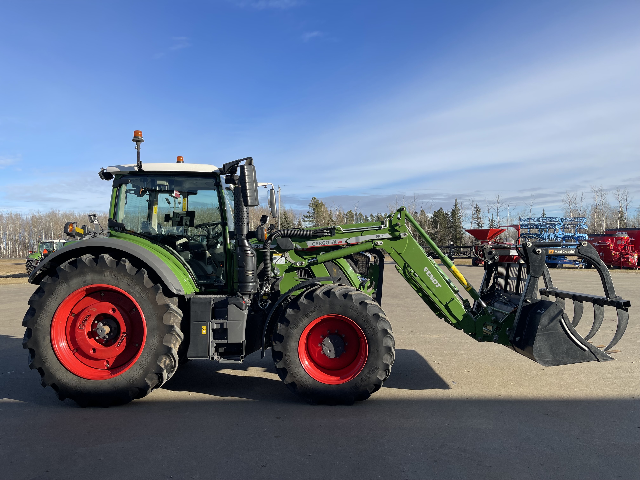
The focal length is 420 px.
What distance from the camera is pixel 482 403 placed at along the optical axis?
426 centimetres

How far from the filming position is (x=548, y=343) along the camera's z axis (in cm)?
417

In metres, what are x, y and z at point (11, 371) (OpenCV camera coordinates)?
(-3.98, 1.70, 5.40)

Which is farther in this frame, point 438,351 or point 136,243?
point 438,351

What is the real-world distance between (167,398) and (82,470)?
149 centimetres

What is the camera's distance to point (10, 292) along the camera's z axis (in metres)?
15.6

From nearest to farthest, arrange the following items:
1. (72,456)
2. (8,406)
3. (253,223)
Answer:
(72,456) → (8,406) → (253,223)

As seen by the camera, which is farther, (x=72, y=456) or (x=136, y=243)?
(x=136, y=243)

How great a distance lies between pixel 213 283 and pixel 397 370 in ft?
8.56

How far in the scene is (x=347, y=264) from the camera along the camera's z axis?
16.8 ft

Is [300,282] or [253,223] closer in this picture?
[300,282]

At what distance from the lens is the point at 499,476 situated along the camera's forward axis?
113 inches

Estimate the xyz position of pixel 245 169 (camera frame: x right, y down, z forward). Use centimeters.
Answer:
(-73, -69, 411)

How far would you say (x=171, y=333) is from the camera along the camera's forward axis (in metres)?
4.22

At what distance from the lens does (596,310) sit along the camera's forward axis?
4816mm

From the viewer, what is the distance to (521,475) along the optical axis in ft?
9.48

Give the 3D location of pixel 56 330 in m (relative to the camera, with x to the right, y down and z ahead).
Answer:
(-2.72, 0.93, 4.30)

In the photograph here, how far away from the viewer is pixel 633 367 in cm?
538

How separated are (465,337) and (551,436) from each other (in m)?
3.81

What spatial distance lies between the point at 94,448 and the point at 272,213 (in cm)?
290

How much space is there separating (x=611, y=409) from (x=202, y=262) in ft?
14.8

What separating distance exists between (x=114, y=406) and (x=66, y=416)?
1.38 ft

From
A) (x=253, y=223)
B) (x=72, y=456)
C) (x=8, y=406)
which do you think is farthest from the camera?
(x=253, y=223)
